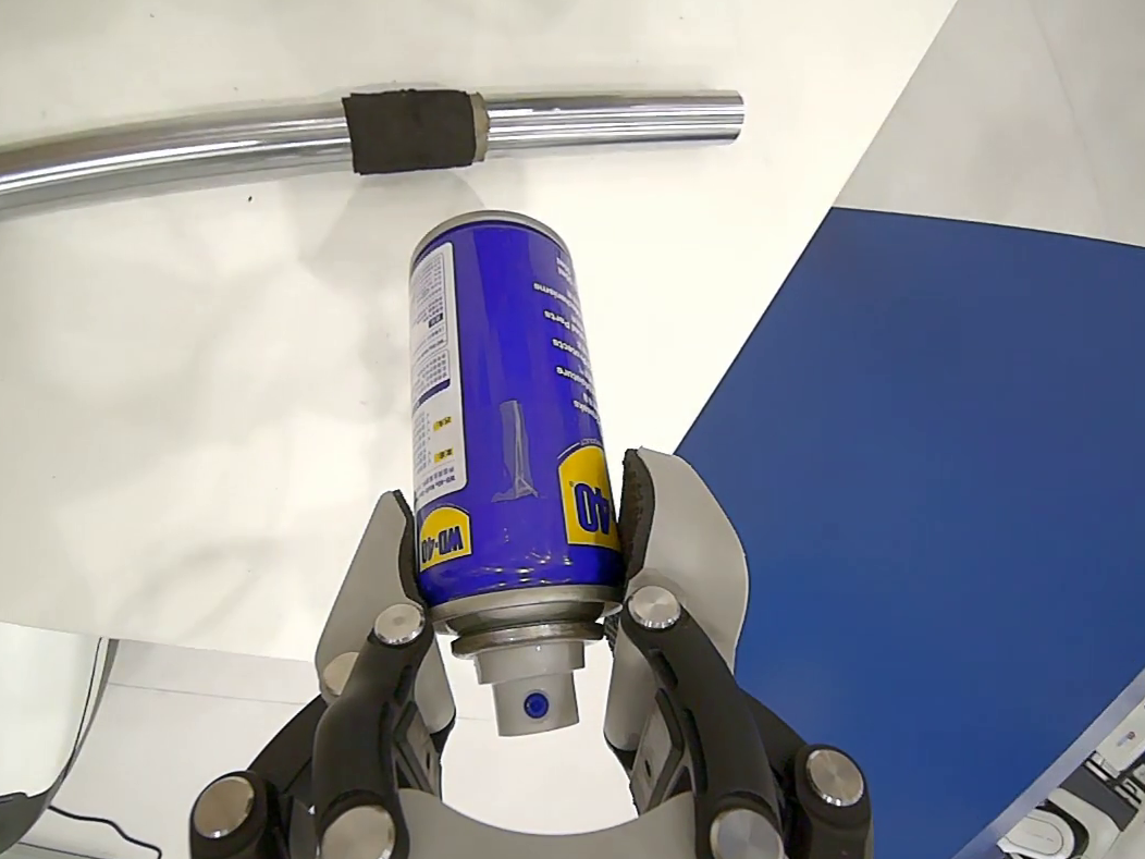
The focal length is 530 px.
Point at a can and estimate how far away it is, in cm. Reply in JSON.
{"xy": [496, 367], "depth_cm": 11.1}
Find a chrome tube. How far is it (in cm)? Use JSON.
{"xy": [189, 145], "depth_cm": 12.5}
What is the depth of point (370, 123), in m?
0.133
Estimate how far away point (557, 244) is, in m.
0.136
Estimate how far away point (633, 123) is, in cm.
15.8
